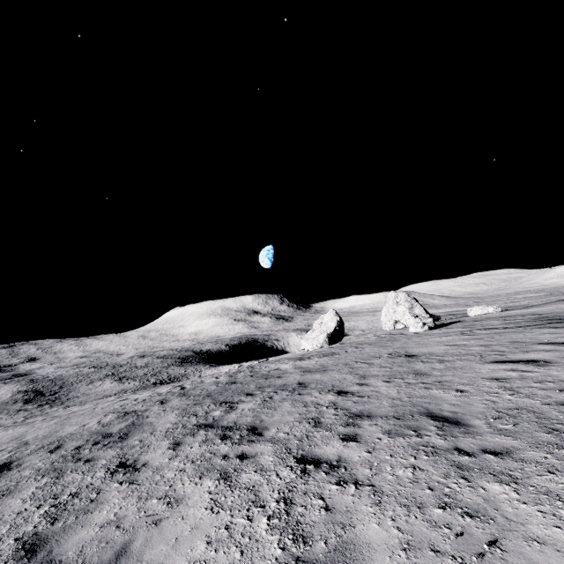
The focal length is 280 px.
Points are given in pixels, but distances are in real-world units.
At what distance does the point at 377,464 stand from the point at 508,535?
5.67 feet

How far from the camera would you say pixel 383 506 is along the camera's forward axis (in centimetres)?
344

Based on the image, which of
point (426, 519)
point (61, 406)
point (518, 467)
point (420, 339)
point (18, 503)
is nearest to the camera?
point (426, 519)

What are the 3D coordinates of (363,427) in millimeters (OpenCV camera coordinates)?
(1662, 2974, 5750)

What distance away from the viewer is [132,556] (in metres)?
3.42

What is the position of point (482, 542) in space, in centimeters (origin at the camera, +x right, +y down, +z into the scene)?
(197, 256, 277)

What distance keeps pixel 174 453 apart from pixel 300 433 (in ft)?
9.38

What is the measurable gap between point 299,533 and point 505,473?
2.76 meters

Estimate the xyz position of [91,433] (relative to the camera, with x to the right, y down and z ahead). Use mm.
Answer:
(-6126, 4853, 9055)

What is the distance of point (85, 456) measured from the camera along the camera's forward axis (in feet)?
22.9

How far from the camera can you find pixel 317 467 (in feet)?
15.0

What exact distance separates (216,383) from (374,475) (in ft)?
40.5

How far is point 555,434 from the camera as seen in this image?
436 cm

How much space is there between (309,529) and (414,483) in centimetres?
154

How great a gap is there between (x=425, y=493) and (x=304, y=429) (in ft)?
9.87

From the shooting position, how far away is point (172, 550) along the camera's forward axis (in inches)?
134

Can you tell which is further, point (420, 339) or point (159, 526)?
point (420, 339)

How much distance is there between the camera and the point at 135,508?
4.41 metres

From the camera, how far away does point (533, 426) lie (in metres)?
4.73

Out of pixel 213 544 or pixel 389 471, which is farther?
pixel 389 471

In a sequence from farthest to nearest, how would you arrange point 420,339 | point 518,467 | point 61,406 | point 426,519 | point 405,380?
point 61,406
point 420,339
point 405,380
point 518,467
point 426,519

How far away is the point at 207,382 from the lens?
1648 centimetres

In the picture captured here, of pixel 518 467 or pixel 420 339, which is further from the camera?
pixel 420 339
